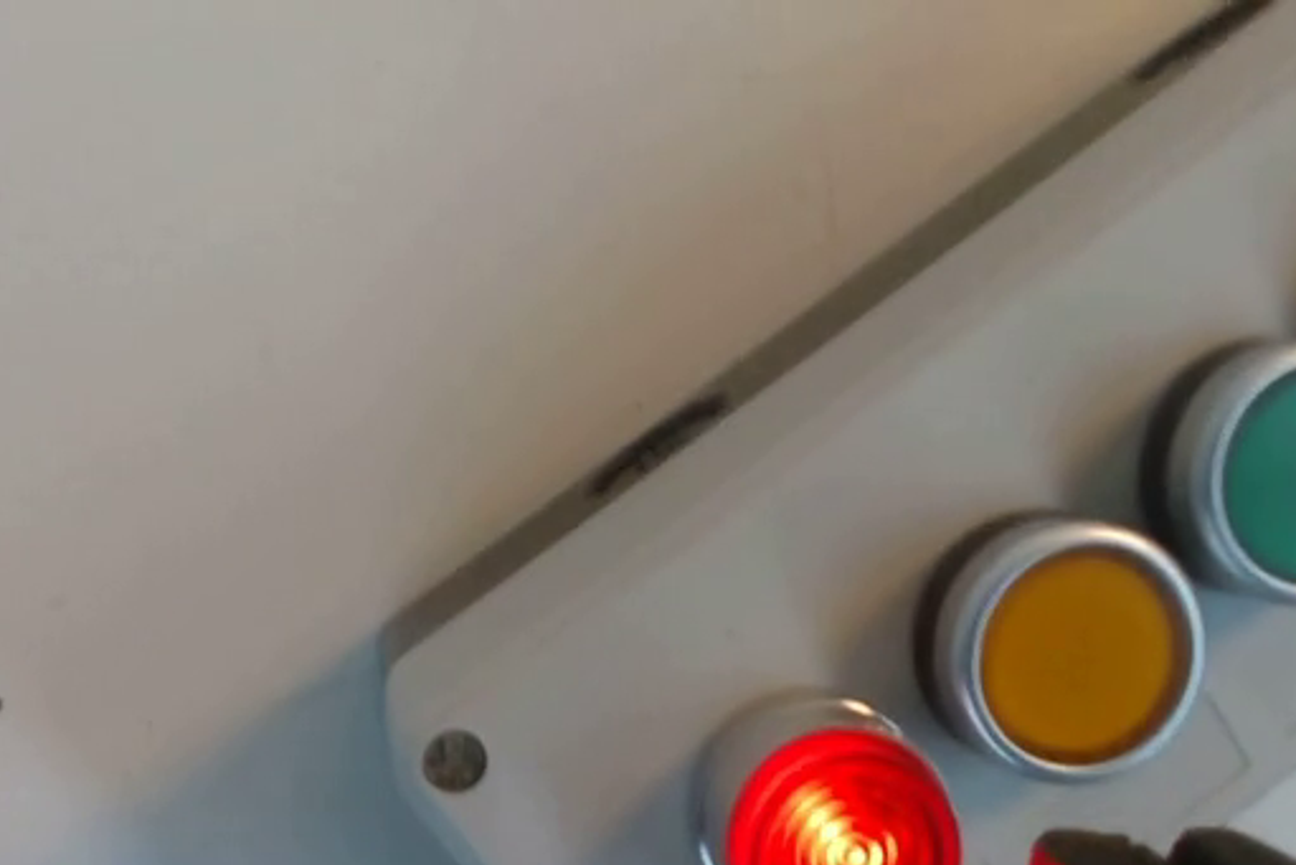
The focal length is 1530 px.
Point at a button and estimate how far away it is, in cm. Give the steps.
Pixel: (1061, 632)
Edges: (919, 648), (1200, 648)
Apparent size = 1200 − 919 = 281 px
Actual size ≈ 2.9 cm
Distance = focal length × actual size / apparent size = 1530 × 2.9 / 281 = 15.8 cm
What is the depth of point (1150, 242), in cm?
16.9
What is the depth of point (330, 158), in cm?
21.6
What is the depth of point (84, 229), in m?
0.214
